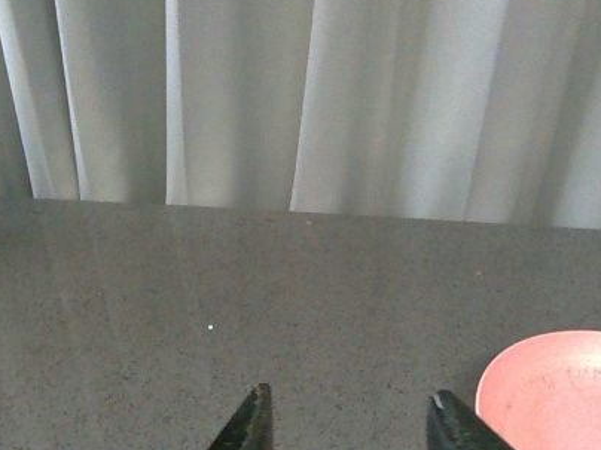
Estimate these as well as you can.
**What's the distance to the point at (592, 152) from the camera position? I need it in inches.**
26.6

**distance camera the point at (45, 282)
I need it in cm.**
58.4

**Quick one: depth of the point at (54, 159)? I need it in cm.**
72.7

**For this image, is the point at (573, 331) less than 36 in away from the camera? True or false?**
true

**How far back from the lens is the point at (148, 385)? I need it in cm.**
44.9

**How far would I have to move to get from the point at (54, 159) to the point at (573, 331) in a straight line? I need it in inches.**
23.7

